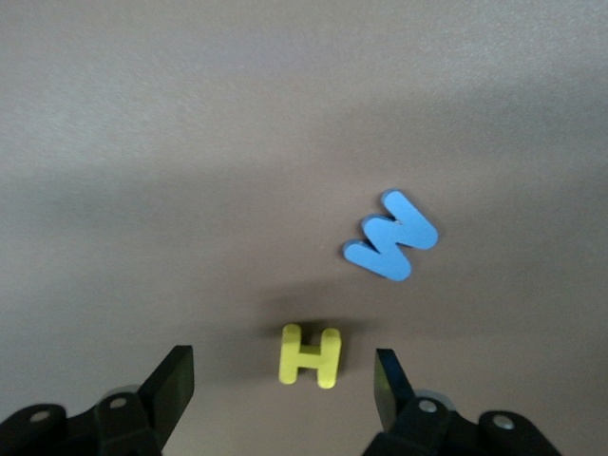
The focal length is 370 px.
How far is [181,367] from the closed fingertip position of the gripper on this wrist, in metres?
0.046

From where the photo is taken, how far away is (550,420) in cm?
20.1

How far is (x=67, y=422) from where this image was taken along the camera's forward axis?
0.105 meters

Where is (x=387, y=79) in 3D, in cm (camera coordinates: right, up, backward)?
(3.4, 6.4, -15.4)

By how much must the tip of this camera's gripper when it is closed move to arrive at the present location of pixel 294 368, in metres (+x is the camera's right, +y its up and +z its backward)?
(0.004, -0.006, -0.021)

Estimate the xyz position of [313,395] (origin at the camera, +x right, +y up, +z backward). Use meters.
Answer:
(0.003, -0.090, -0.202)

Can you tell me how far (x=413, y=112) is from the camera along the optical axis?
15.7 cm

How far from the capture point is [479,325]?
0.610 feet

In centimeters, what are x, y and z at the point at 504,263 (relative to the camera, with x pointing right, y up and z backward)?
(9.5, -1.5, -17.6)

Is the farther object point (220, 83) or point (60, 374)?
point (60, 374)

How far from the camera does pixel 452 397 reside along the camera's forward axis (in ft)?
0.653

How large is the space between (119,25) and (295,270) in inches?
5.14

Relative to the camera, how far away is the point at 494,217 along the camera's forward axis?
16.9 cm

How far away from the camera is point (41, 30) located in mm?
153

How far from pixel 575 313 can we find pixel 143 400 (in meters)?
0.198

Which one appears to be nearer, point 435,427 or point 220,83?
point 435,427

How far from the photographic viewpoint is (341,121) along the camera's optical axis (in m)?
0.159

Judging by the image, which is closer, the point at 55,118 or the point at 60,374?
the point at 55,118

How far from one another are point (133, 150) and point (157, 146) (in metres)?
0.011

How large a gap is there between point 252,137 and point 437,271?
0.108 meters

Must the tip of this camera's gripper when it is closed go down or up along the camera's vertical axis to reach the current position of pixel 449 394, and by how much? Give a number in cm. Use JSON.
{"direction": "down", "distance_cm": 2.6}

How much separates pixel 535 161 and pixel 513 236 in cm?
3.5

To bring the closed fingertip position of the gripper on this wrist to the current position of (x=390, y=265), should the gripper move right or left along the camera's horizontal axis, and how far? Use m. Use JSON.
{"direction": "right", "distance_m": 0.049}

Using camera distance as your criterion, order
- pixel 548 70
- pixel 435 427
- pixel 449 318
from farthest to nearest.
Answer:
pixel 449 318
pixel 548 70
pixel 435 427

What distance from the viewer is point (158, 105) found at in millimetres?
161

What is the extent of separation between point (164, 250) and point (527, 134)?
0.174 m

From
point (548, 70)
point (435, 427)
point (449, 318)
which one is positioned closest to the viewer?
point (435, 427)
